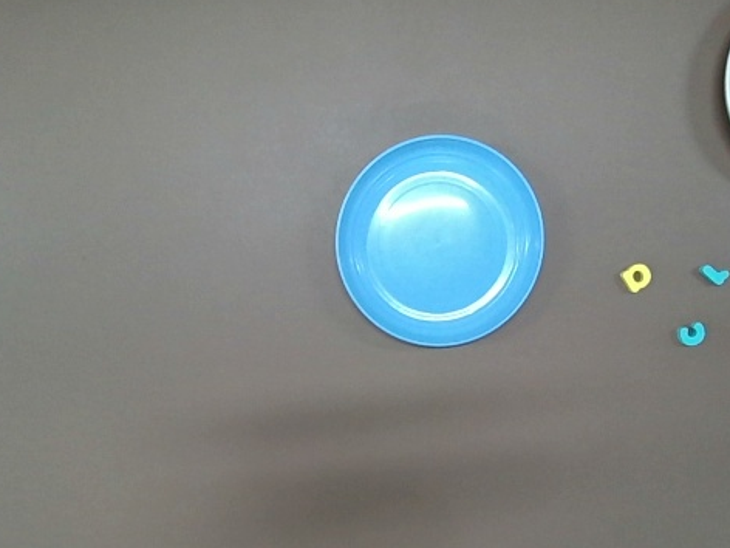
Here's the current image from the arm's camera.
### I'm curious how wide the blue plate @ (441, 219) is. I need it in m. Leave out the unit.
0.197

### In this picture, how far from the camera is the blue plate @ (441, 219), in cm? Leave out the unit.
57.9

